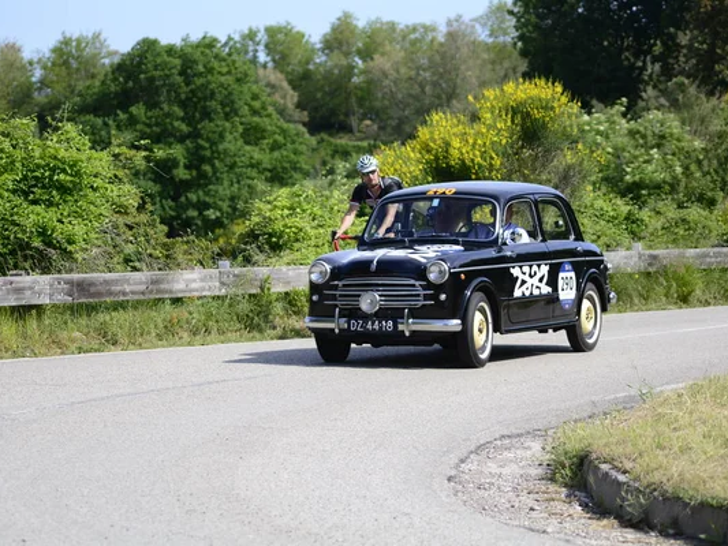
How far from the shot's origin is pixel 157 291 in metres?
16.4

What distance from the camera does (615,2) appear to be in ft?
263

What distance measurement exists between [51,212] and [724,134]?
31.0 metres

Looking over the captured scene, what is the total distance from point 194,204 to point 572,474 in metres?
66.9

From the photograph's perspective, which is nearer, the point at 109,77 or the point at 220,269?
the point at 220,269

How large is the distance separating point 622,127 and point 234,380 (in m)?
33.5

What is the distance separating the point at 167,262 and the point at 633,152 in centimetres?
2415

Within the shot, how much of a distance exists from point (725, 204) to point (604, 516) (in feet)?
106

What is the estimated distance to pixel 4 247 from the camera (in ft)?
57.7

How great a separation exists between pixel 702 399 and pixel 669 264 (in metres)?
14.6

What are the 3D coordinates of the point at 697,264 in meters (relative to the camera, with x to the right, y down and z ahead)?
(5.98, -0.16, 24.13)

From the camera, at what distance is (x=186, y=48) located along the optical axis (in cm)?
7783

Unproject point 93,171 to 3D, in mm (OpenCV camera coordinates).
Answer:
(-3745, -1409, 18523)

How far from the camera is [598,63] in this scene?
252 feet

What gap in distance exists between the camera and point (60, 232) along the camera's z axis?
17.6 meters

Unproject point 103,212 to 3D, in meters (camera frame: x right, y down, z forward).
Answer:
(-3.60, -0.84, 18.48)

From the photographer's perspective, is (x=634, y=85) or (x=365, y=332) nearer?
(x=365, y=332)

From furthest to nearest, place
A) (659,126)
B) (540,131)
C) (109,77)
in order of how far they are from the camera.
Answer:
(109,77) → (659,126) → (540,131)

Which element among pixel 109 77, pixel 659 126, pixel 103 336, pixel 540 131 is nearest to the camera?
pixel 103 336

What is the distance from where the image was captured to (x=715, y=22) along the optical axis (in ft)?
226

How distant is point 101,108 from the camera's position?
76.3 m

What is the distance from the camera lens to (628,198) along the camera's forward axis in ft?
113

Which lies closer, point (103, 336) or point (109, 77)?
point (103, 336)
